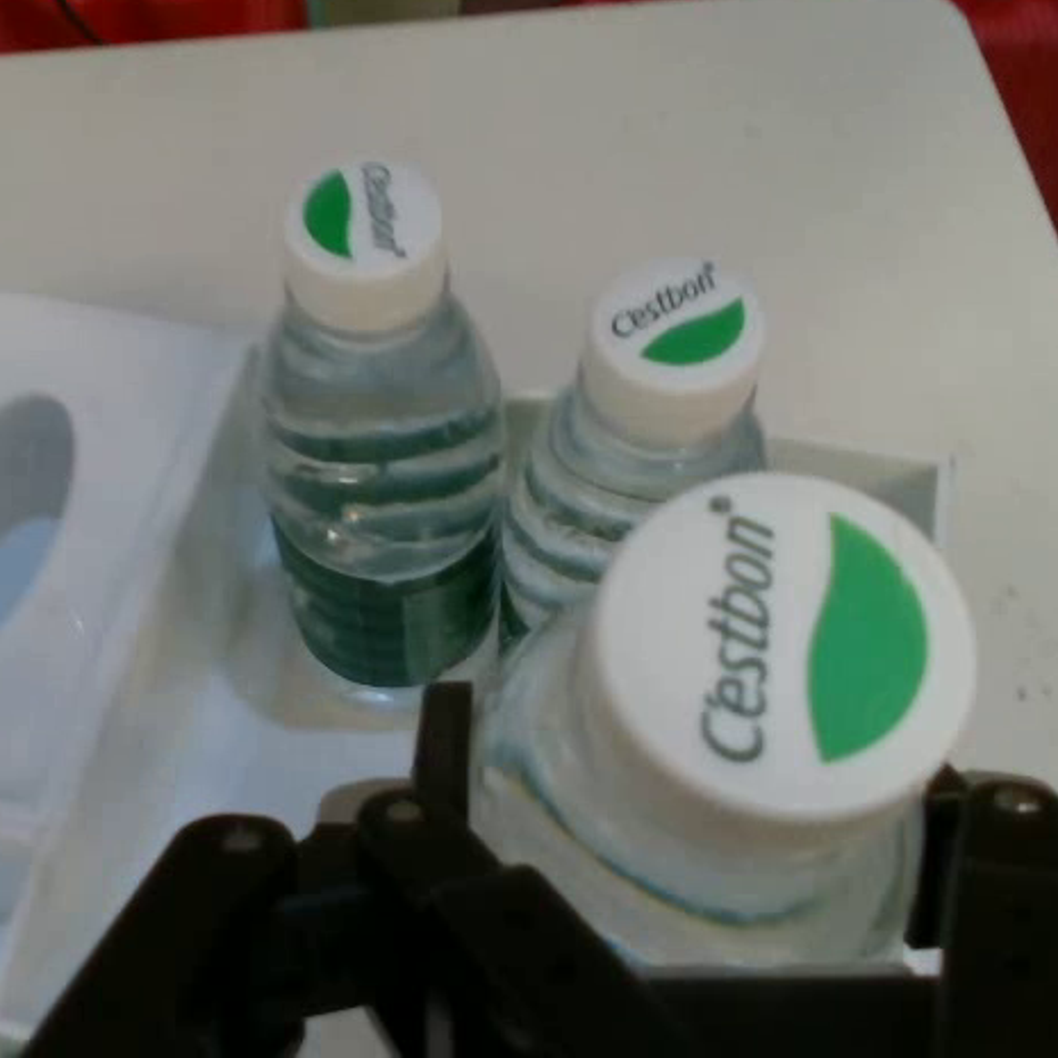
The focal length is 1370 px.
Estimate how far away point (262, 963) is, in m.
0.13
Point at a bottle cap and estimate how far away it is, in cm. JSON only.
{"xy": [365, 271], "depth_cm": 25.9}
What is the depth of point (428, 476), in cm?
30.8
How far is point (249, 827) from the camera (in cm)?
13.6
